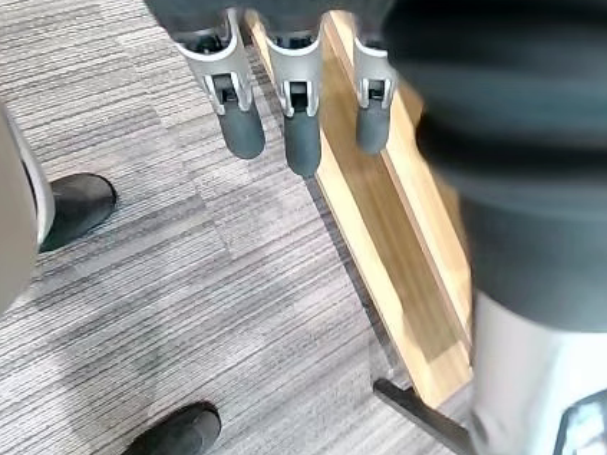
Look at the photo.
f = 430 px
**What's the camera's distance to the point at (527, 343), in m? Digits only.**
0.054

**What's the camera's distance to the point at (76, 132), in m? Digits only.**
0.514

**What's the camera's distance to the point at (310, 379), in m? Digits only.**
0.603

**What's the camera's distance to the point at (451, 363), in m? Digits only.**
0.573

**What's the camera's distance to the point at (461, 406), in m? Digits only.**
0.681

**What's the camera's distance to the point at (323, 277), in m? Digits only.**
0.608

